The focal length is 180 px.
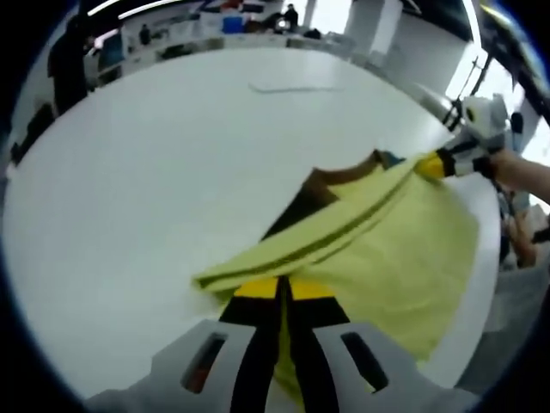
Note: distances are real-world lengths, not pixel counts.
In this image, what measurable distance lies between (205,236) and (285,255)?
0.065 meters

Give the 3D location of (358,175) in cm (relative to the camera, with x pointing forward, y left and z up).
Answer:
(19.1, -8.6, 3.1)

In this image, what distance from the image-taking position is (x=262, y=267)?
0.374ft

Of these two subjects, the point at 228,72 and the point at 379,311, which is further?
the point at 228,72

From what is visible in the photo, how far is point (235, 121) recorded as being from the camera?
0.225 metres

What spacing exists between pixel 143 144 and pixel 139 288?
0.592 ft

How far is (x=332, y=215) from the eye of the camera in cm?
14.7

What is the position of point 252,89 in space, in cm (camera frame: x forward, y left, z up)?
(30.0, 5.7, 21.7)

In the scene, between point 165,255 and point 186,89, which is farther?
point 186,89

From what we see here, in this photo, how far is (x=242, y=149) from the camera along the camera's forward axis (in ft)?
0.641

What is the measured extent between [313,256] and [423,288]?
0.123 m

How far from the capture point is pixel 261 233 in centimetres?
14.3

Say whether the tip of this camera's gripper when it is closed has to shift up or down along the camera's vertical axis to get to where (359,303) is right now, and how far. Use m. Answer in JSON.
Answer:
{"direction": "down", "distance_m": 0.025}

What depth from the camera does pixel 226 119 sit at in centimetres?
22.7

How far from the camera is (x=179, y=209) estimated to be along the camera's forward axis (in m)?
0.142

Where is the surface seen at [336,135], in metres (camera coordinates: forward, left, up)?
(0.240, -0.077, 0.095)

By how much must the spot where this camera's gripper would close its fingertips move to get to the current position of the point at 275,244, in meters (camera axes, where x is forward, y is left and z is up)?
(0.001, 0.002, 0.021)

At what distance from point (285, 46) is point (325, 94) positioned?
2.205 metres

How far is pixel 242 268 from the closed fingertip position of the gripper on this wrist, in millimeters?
28

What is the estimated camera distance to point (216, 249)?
0.424 ft

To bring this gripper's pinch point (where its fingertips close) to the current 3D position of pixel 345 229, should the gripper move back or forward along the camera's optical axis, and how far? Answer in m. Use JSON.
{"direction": "forward", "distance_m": 0.019}

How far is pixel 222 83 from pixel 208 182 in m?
0.272

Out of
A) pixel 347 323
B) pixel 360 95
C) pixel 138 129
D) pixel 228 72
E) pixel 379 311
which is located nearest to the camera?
pixel 347 323

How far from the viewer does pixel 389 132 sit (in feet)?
0.952

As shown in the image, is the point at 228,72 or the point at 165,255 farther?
the point at 228,72

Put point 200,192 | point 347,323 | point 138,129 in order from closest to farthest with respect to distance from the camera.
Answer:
point 347,323 < point 200,192 < point 138,129

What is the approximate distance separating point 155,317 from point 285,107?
312mm
